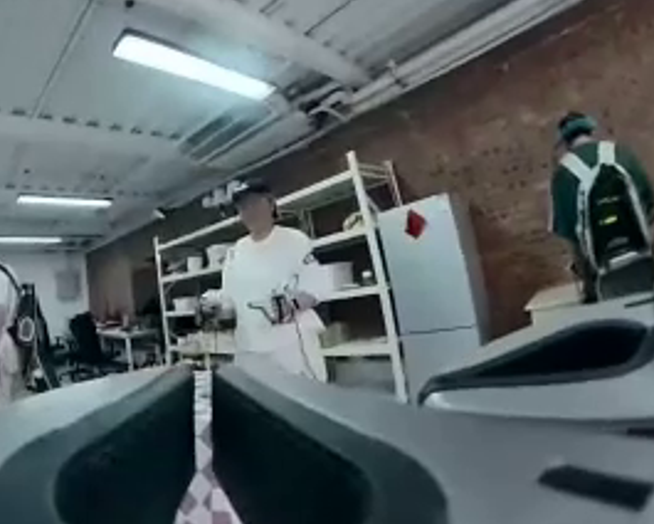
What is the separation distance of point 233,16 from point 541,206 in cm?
255.3

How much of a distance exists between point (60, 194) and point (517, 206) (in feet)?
16.500

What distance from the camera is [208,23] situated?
1.861 m

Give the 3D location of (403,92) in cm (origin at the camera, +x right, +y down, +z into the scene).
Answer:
(70.0, -137.2, 302.0)

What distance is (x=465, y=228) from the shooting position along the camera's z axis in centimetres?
278.2

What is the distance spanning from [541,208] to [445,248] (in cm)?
87.9

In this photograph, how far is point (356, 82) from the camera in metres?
3.096

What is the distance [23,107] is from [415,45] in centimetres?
356.4

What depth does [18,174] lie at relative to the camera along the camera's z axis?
335.1cm

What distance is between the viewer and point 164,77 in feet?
8.349

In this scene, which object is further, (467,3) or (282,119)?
(282,119)

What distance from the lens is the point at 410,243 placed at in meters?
2.717

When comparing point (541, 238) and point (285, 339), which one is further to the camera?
point (541, 238)

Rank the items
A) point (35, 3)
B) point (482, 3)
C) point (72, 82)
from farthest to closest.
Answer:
point (482, 3), point (72, 82), point (35, 3)

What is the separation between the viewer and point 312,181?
382.5 centimetres

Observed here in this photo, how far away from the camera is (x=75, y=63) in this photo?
78.22 inches

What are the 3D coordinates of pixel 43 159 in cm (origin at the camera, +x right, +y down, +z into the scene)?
(-307.5, -104.2, 317.8)

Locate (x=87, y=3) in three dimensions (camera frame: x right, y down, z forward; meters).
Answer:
(-1.325, -1.504, 1.516)

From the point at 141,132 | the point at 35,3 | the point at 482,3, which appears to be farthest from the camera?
the point at 141,132

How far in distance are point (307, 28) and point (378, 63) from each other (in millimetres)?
971

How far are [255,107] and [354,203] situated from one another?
1.282m

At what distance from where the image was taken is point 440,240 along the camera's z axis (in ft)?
8.559

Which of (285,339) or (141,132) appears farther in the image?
(141,132)
